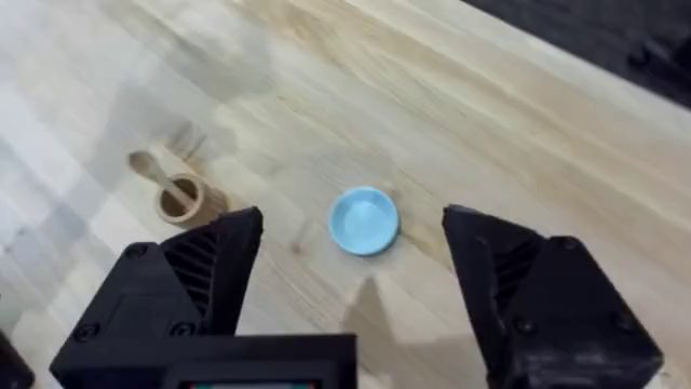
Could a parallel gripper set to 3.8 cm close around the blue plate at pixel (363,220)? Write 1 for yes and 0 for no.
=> 0
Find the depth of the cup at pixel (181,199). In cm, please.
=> about 45.4 cm
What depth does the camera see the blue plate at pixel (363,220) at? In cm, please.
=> about 45.3 cm
